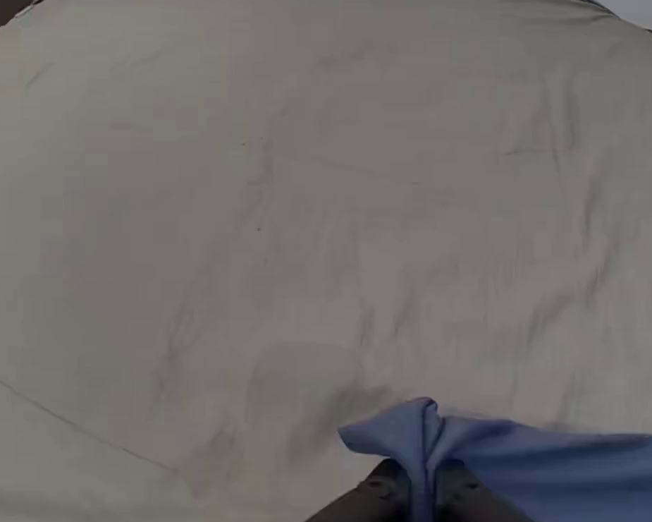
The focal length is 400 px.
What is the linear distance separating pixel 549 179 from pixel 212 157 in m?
0.272

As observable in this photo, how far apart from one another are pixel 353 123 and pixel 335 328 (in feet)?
0.628

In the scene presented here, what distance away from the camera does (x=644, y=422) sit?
0.169 meters

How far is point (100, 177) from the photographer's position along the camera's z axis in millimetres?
290

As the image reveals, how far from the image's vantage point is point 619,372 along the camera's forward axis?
0.624 feet

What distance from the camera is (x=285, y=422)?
0.181 m

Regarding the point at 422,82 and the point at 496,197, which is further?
the point at 422,82

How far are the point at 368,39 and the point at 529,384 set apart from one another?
0.424 metres

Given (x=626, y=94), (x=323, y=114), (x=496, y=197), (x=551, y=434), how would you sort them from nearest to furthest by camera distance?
(x=551, y=434)
(x=496, y=197)
(x=323, y=114)
(x=626, y=94)

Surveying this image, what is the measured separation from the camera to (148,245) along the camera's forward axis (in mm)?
248

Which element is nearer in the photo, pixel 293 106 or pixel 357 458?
pixel 357 458

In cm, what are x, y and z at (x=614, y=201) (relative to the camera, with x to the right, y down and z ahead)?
(24.6, -5.8, 28.4)

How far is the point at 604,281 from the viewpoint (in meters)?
0.232

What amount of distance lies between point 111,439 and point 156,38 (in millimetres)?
477

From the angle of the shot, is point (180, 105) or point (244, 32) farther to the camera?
point (244, 32)

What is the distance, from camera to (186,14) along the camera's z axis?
0.504m

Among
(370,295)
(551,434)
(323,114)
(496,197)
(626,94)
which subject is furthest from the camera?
(626,94)

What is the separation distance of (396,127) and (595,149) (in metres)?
0.206

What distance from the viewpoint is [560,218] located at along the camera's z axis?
267mm

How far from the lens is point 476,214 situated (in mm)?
266

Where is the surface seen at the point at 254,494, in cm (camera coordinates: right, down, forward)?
(-3.7, 10.2, 16.0)

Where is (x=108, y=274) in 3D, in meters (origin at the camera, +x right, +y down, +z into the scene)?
(-0.138, 0.006, 0.235)

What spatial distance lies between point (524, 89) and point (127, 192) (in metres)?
0.408
